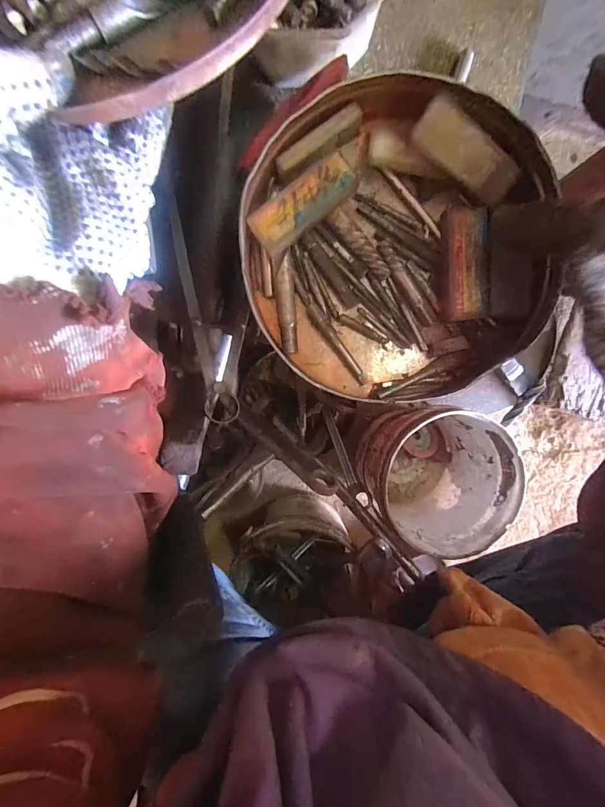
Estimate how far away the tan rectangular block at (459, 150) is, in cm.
23.5
